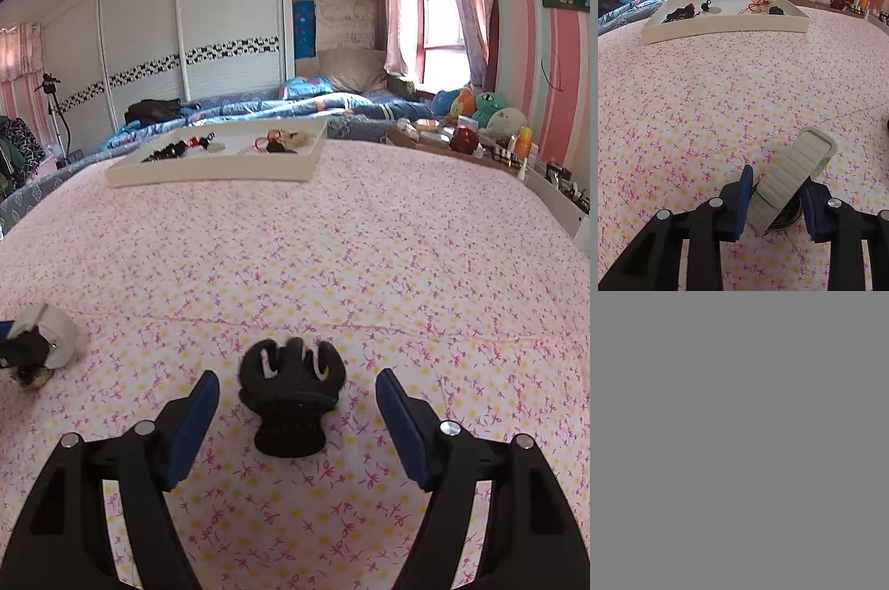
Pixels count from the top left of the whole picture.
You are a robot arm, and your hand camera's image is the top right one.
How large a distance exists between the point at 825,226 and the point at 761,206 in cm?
4.9

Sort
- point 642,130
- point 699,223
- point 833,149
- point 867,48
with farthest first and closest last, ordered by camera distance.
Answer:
point 867,48, point 642,130, point 833,149, point 699,223

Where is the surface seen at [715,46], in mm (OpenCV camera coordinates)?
(-51, -154, 248)

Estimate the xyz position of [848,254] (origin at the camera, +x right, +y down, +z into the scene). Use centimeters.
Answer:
(3.4, 4.0, 4.5)

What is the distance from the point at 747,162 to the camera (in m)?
0.152

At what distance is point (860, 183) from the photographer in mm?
138

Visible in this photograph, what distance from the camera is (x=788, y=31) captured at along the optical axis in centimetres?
28.9

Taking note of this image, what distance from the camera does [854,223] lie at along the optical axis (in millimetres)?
58

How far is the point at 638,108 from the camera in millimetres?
182

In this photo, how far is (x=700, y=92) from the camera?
0.635 ft

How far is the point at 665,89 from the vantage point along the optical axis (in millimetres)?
198

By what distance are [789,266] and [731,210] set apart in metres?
0.075

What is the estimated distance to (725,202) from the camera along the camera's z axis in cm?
8.7

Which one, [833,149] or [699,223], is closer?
[699,223]

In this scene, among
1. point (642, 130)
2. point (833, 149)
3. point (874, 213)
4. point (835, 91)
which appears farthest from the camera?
point (835, 91)

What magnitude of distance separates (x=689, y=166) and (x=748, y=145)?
57 millimetres

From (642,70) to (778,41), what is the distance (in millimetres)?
227

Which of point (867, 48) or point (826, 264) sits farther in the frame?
point (867, 48)

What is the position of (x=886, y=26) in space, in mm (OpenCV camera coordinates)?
(601, -513, 444)

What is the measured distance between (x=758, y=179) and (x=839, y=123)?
0.110m

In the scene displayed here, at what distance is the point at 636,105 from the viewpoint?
18.4cm

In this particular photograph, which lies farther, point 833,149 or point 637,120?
point 637,120
